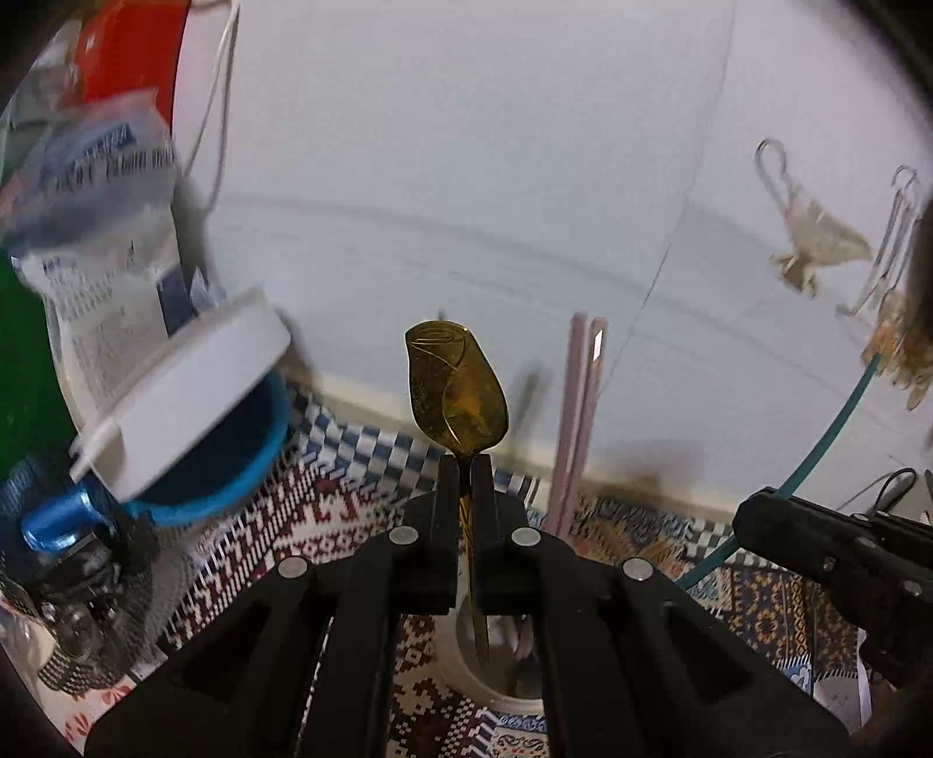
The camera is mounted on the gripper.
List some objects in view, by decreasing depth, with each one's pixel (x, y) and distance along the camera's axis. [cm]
blue plastic basin: [232, 461]; 21.9 cm
pink chopstick: [571, 401]; 16.6 cm
pink chopstick: [598, 326]; 16.2 cm

